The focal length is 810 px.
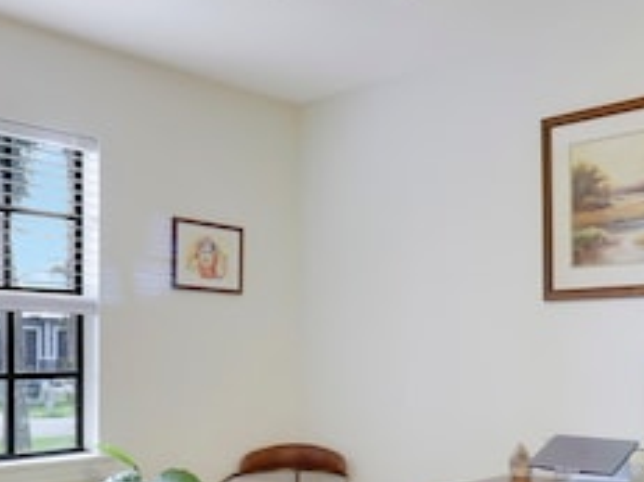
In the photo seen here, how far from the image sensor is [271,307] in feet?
13.5

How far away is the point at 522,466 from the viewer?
9.61 feet

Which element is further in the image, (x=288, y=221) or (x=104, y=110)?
(x=288, y=221)

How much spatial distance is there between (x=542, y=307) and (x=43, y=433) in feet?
6.93

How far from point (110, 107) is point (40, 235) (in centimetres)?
63

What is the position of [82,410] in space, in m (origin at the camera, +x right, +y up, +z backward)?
(-1.02, -0.74, -3.41)

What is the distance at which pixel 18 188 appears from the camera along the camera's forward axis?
3.35 metres

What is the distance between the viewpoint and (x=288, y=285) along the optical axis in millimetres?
4203

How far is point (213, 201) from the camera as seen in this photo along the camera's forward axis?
393 cm

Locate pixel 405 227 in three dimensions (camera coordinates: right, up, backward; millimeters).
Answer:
(395, 46, -3771)

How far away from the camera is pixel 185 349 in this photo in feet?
12.2

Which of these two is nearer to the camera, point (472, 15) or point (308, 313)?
point (472, 15)

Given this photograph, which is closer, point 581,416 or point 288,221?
point 581,416

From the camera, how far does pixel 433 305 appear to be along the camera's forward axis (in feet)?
11.8

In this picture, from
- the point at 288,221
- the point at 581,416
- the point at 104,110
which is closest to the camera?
the point at 581,416

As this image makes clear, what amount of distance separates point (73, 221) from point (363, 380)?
150 centimetres

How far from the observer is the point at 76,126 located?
11.4ft

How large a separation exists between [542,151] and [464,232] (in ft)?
1.60

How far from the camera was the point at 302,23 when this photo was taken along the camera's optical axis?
328cm

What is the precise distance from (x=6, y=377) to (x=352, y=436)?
160cm

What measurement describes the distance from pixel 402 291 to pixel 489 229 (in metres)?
0.52

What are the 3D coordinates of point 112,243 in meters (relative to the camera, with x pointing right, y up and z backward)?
(-0.89, -0.03, -3.51)

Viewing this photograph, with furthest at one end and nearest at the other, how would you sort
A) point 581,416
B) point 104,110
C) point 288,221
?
point 288,221
point 104,110
point 581,416
